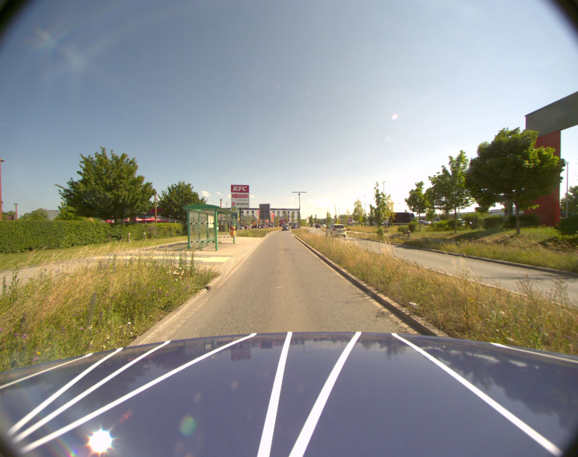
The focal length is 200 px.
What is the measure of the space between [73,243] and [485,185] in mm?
28402

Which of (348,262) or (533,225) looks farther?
(533,225)

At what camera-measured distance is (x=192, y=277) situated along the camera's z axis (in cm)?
562

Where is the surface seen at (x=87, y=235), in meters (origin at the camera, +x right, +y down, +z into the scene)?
(-11.91, 0.27, 11.90)

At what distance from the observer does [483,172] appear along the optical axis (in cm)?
1498

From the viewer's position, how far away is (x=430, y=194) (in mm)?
20642

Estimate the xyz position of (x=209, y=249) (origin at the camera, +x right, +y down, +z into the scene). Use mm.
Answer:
(-4946, 1154, 12528)

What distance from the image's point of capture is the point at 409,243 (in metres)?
15.5

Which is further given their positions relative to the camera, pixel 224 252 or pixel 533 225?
pixel 533 225

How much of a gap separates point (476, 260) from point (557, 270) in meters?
2.63

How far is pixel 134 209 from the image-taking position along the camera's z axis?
46.4 ft

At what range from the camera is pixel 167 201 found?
74.7 ft

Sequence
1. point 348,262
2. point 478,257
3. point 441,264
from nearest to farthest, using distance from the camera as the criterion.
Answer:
point 348,262 < point 441,264 < point 478,257

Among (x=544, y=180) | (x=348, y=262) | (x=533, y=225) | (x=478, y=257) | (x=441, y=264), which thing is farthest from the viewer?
(x=533, y=225)

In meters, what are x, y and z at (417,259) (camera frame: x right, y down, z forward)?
(6.25, 1.40, 9.98)

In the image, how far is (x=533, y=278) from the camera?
660cm

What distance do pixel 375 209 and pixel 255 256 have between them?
1558 centimetres

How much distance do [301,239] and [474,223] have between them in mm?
20665

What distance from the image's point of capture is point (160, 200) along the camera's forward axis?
22.7 m

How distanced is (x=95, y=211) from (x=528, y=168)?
2787cm

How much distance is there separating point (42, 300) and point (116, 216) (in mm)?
14463

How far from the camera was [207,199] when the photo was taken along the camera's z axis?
26340 mm

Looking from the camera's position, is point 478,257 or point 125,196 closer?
point 478,257
